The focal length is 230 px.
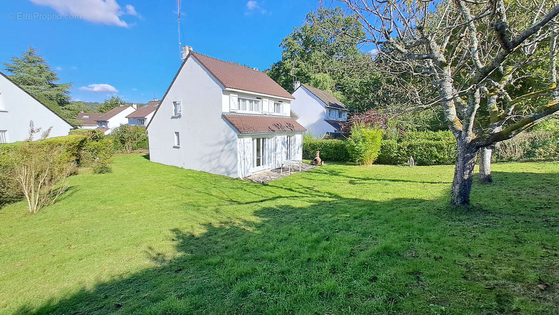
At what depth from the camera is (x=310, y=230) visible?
239 inches

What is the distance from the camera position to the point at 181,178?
44.7 ft

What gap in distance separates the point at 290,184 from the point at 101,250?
27.6 ft

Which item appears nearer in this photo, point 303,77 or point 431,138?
point 431,138

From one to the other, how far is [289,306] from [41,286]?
4.54 meters

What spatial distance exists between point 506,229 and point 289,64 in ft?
127

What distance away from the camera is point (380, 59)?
7.59 meters

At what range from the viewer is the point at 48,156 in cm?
860

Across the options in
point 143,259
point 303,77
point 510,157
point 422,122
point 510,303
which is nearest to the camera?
point 510,303

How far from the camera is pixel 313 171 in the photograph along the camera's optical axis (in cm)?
1595

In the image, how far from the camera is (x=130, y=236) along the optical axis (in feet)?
20.4

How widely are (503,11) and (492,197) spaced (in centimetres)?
539

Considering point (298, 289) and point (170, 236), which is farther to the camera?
point (170, 236)

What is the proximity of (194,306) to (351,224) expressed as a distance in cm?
436

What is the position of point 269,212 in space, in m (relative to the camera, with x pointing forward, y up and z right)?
(8.04, -1.91, -0.36)

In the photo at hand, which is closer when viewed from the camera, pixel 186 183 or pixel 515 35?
pixel 515 35

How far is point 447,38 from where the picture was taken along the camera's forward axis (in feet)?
19.8

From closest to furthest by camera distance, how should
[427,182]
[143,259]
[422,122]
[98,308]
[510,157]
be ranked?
[98,308]
[143,259]
[427,182]
[510,157]
[422,122]

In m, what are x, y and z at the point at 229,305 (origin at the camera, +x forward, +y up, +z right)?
(3.22, -2.05, -0.69)

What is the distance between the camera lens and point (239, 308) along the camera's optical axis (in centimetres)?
315

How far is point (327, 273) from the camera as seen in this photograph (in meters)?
3.77

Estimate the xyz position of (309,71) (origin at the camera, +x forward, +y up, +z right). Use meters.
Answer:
(38.62, 14.36, 5.01)

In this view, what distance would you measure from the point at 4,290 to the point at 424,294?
683 cm
